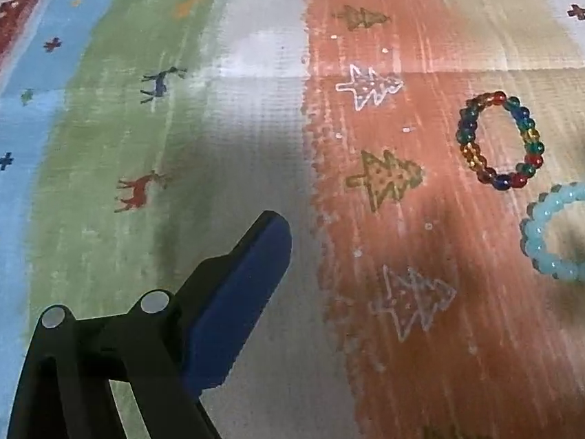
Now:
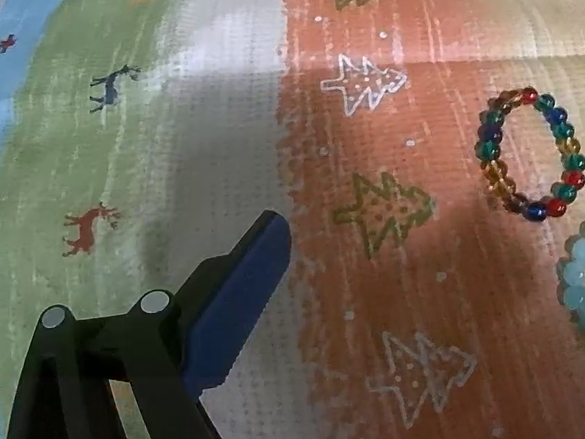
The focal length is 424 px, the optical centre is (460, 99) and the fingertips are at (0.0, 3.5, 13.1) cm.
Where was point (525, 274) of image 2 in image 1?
[494, 228]
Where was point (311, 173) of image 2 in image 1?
[329, 150]
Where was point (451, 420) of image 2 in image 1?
[435, 338]
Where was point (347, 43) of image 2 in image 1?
[357, 56]
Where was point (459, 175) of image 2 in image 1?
[443, 154]
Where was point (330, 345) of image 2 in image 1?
[341, 276]
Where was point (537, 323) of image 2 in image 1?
[504, 266]
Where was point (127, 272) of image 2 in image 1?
[176, 222]
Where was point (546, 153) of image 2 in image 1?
[512, 140]
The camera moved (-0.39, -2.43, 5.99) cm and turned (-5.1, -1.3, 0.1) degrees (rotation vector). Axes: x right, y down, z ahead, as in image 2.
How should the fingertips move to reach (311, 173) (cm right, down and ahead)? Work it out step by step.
In image 1: (329, 150)
Lens distortion: small
Without the rotation = (329, 150) rotated by (5.1, 1.3, -0.1) degrees = (340, 112)
Shift in y = 112 - 173 = -61 px
Pixels from centre = 112 - 99 = 13 px
Depth = (focal length * move down - pixels from centre * move ahead) / shift = (424 * (-2.43) - 13 * 5.99) / (-61) = (-1030.32 - 77.87) / (-61) = -1108.19 / (-61) = 18.2 cm
Right of the camera: about -6.8 cm
Down from the camera: about 3.3 cm
Offset = (right, down, depth) - fingertips = (-6.8, 3.3, 18.2) - (0.0, 3.5, 13.1) = (-6.8, -0.2, 5.1) cm
Between the fingers? no
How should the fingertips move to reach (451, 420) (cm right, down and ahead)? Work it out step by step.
In image 1: (435, 338)
Lens distortion: too large to triangulate
Estimated depth: about 12.5 cm
Right of the camera: about -0.4 cm
Down from the camera: about 12.0 cm
Offset = (right, down, depth) - fingertips = (-0.4, 12.0, 12.5) - (0.0, 3.5, 13.1) = (-0.4, 8.5, -0.6) cm
Between the fingers? no
